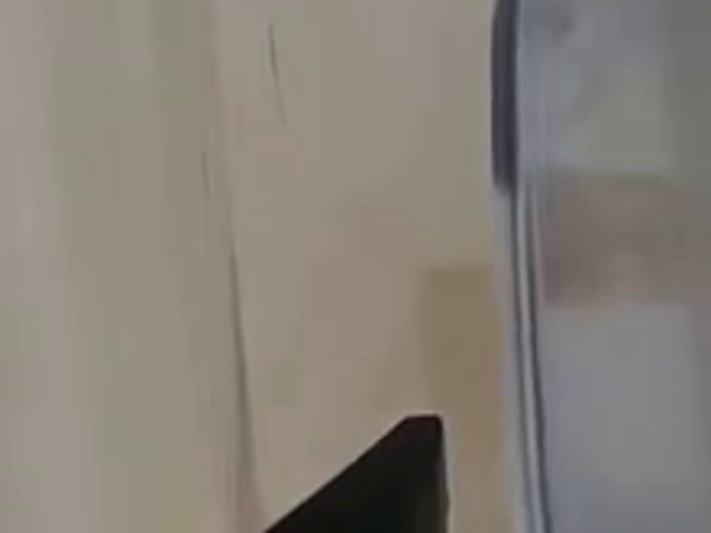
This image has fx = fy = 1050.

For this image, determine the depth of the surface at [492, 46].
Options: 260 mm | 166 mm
260 mm
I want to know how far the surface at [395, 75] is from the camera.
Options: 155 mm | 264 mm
264 mm
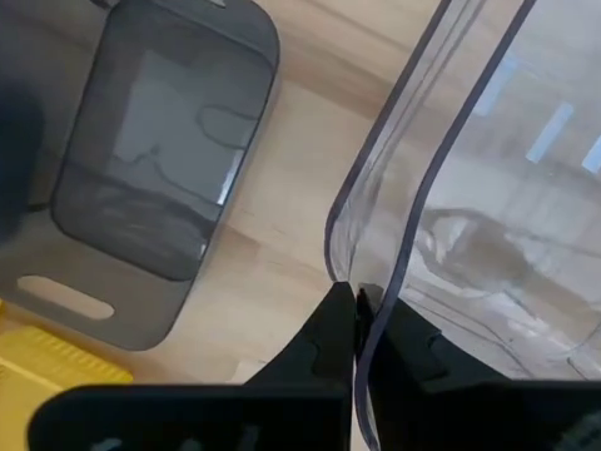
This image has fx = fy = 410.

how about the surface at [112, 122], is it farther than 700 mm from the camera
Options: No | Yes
No
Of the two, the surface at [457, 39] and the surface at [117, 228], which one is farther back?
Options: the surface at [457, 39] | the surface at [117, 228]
the surface at [117, 228]
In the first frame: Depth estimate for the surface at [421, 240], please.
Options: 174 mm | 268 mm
268 mm
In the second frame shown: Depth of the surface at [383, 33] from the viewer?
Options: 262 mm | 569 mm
262 mm
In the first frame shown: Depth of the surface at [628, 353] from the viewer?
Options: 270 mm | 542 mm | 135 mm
270 mm
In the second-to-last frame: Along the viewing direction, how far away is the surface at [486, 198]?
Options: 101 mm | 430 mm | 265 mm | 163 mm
265 mm
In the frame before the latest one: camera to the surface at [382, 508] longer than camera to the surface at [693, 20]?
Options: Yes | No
No
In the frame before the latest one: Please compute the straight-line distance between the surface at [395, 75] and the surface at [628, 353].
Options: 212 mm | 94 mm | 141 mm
94 mm
